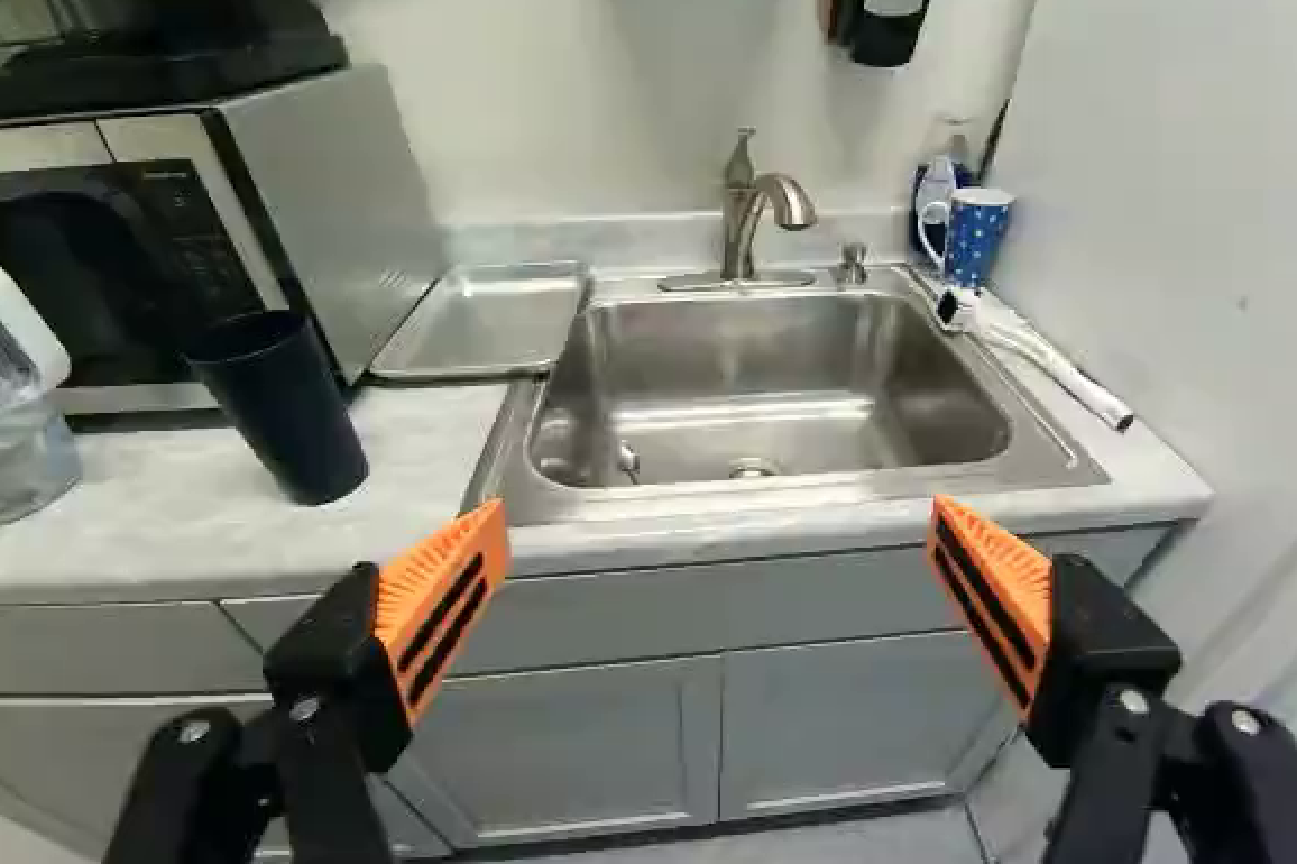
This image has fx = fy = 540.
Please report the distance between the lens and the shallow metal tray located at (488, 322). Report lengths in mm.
792 mm
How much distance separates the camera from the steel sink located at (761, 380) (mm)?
938 mm
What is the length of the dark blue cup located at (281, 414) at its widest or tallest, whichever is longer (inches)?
7.3 in
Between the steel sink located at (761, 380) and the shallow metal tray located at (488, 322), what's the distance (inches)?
17.7 in
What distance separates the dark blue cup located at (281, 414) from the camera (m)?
0.452 m
